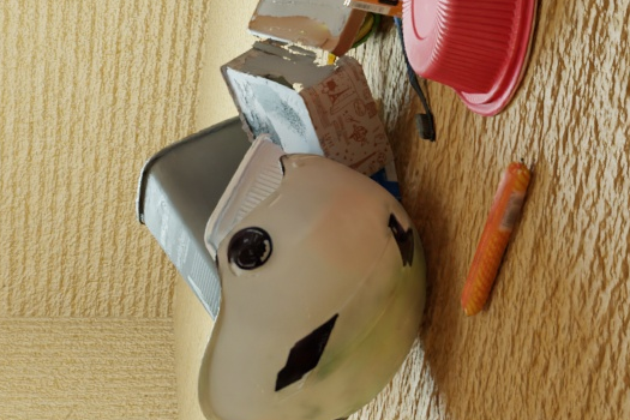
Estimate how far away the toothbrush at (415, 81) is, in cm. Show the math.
Edges: (400, 19), (425, 139)
Physical size parallel to the image plane ~ 12.2 cm
Apparent size = sqrt((425 - 400)**2 + (139 - 19)**2) = 123 px
Focal length ~ 1100 px
Depth = focal length * physical size / apparent size = 1100 * 12.2 / 123 = 109.1 cm
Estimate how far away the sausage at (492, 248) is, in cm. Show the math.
Edges: (523, 162), (468, 315)
Physical size parallel to the image plane ~ 12.4 cm
Apparent size = sqrt((523 - 468)**2 + (315 - 162)**2) = 163 px
Depth = focal length * physical size / apparent size = 1100 * 12.4 / 163 = 83.7 cm
